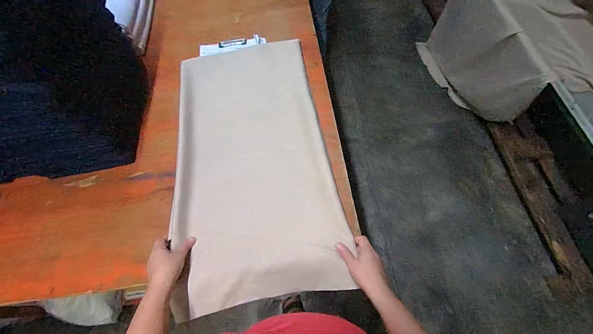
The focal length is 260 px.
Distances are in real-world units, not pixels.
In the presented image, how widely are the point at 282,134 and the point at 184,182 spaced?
27.6 centimetres

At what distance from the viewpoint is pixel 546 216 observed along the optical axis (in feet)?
4.321

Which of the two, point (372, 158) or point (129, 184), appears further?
point (372, 158)

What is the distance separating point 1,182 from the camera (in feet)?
2.276

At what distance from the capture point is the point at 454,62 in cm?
164.8

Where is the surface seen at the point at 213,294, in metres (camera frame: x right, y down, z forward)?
(-0.173, 0.264, 0.542)

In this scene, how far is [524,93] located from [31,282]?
185.9 centimetres

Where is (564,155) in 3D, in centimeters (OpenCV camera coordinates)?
(128.4, -5.5, 122.8)

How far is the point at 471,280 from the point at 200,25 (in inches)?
62.00

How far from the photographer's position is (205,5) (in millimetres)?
1021

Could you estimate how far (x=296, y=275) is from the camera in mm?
553

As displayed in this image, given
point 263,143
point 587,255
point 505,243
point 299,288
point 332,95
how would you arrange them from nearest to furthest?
point 299,288, point 263,143, point 587,255, point 505,243, point 332,95

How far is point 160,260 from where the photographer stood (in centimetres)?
51.9

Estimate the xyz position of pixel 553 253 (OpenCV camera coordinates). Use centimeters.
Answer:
(124.3, 42.0, 123.5)

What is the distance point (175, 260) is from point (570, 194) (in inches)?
67.53

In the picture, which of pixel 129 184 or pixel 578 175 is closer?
pixel 129 184

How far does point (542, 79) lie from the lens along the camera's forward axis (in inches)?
43.16

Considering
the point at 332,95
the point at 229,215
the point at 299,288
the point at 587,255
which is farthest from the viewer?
the point at 332,95

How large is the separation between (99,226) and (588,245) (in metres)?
1.886

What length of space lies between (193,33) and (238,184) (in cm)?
64.3

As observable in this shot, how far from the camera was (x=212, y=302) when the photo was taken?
0.538m

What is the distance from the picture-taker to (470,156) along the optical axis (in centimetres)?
160.3

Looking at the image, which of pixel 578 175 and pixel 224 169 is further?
pixel 578 175
